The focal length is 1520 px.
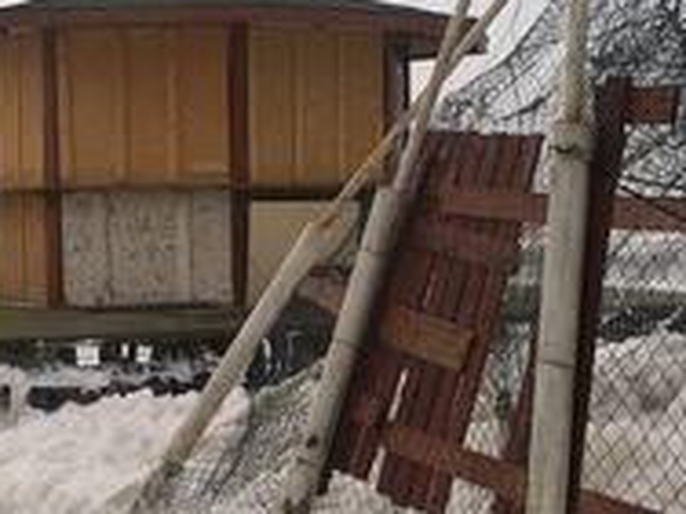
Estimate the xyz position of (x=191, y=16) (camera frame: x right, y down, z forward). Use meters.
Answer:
(-1.29, -2.04, 13.06)

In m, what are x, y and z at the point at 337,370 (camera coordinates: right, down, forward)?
(-0.02, 0.45, 6.10)

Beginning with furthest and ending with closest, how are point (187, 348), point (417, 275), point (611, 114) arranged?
point (187, 348) → point (417, 275) → point (611, 114)

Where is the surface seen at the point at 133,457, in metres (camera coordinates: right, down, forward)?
(-1.39, 1.33, 10.01)

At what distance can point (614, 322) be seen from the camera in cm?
1289

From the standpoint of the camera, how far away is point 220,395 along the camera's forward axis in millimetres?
6642

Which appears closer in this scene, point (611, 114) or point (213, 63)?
point (611, 114)

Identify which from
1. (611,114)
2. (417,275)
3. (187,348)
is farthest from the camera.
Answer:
(187,348)

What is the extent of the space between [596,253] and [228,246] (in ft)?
29.2

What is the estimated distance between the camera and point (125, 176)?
13.4 metres

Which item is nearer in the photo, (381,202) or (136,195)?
(381,202)

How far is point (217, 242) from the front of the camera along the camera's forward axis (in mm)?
13743

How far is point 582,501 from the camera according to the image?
531 cm

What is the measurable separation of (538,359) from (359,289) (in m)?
1.30

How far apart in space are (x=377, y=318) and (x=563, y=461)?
1472 mm

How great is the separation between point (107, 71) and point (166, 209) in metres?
1.33

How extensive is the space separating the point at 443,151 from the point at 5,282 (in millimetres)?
9161

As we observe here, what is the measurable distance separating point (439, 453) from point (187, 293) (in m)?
8.20

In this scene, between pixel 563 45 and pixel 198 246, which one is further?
pixel 198 246

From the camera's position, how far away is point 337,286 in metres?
7.33

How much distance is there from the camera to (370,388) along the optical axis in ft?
20.2

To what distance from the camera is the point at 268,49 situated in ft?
45.1

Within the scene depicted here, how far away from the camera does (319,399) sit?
610cm
